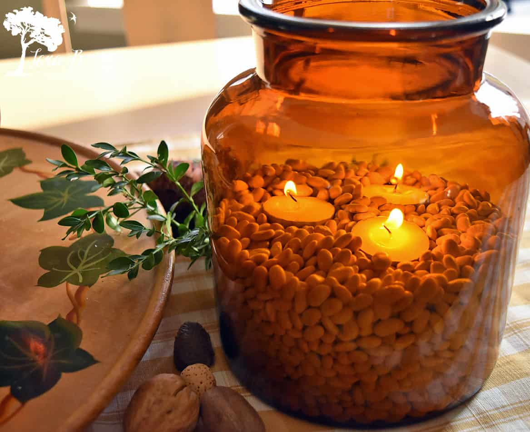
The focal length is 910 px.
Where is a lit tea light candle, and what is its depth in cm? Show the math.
Position in the image: (392, 237)
Edge pixels: (353, 228), (428, 245)
Size in the image = √((428 - 353)² + (245 - 228)²) = 77 px
Real size ≈ 3.7 cm
Distance = focal length × real size / size in the image = 910 × 3.7 / 77 = 43.7 cm
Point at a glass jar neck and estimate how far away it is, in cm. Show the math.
Position in the image: (370, 67)
Edge pixels: (257, 63), (482, 68)
Size in the image = √((482 - 257)² + (68 - 63)²) = 225 px
Real size ≈ 10.3 cm
Distance = focal length × real size / size in the image = 910 × 10.3 / 225 = 41.7 cm
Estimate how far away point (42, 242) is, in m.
0.538
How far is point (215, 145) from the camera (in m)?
0.456
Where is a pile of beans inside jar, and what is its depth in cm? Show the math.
Position in the image: (359, 297)
Edge pixels: (215, 265), (503, 323)
Size in the image = √((503 - 215)² + (323 - 265)²) = 294 px
Real size ≈ 14.4 cm
Distance = focal length × real size / size in the image = 910 × 14.4 / 294 = 44.6 cm
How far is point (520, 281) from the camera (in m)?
0.576
